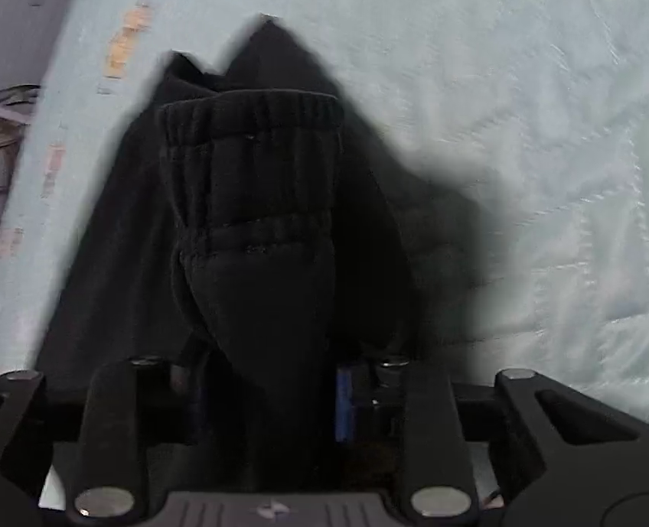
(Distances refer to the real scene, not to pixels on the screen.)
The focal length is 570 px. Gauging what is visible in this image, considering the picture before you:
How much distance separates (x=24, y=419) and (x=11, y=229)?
49.87 inches

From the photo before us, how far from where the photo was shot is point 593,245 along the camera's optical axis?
118mm

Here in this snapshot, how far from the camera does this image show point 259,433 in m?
0.112

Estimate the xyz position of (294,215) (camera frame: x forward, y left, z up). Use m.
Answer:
(0.107, 0.006, 0.009)

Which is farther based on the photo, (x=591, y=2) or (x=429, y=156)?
(x=429, y=156)

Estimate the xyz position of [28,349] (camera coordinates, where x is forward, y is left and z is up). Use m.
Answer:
(0.708, 0.406, -0.129)

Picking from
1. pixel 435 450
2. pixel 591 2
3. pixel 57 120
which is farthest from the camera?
pixel 57 120

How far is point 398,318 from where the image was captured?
12.9 centimetres

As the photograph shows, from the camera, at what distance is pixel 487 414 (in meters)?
0.090

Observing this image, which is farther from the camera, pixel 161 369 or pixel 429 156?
pixel 429 156

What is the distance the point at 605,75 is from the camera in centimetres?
11.9

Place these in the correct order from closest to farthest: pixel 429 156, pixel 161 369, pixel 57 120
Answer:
1. pixel 161 369
2. pixel 429 156
3. pixel 57 120

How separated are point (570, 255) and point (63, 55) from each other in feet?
3.842

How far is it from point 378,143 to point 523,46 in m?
0.063

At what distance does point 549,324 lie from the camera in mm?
125

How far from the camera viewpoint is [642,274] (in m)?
0.107

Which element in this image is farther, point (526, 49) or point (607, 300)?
point (526, 49)

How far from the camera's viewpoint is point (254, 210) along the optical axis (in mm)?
105

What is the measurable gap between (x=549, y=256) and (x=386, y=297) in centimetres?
4.0

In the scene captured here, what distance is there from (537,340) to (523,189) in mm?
38

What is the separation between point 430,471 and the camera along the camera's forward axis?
0.219ft

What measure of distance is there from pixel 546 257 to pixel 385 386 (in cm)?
5.8

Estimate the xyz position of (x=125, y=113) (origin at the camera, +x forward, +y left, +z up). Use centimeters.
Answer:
(48.5, 18.2, 13.6)
